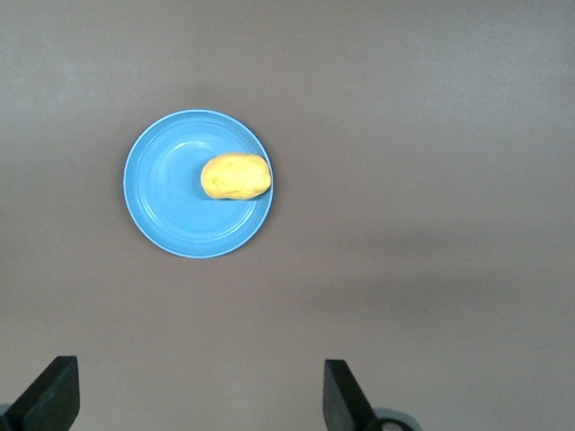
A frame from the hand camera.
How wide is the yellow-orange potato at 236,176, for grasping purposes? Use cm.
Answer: 6.0
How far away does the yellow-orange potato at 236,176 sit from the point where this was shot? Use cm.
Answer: 53.1
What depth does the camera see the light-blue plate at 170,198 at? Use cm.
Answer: 57.6
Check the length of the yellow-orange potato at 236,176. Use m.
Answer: 0.089
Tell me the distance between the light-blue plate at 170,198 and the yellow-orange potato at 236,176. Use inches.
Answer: 4.1
